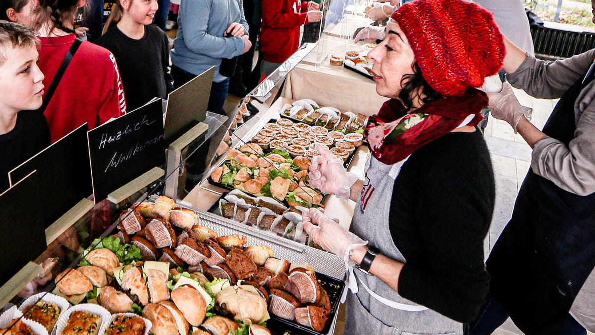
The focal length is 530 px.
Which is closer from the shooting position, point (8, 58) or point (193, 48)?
point (8, 58)

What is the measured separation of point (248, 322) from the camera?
164cm

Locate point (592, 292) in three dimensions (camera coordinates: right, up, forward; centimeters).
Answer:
(114, -49, 222)

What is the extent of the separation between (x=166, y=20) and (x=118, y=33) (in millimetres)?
4385

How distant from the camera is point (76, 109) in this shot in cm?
220

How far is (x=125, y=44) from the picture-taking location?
2.68m

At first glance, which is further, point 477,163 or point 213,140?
point 213,140

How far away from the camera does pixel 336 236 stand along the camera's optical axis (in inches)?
67.4

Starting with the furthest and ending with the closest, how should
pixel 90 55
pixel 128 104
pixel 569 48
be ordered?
pixel 569 48
pixel 128 104
pixel 90 55

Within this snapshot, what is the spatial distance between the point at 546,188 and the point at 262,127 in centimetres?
164

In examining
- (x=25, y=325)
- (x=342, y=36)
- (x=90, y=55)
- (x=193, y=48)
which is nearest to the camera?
(x=25, y=325)

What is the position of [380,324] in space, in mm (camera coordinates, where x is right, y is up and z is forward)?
(265, -515, 1782)

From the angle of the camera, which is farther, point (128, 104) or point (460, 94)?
point (128, 104)

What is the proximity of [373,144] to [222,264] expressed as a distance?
0.70 metres

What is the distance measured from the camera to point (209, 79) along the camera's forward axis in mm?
2185

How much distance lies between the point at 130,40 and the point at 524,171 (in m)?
4.01

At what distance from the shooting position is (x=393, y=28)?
156 centimetres

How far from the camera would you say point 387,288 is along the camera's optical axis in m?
1.73

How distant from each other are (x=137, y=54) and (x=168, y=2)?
13.7 feet

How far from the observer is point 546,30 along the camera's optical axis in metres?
9.07

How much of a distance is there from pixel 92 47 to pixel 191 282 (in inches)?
45.8

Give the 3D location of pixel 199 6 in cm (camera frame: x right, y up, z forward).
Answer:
(-64, 104, 337)

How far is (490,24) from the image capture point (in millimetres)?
1474
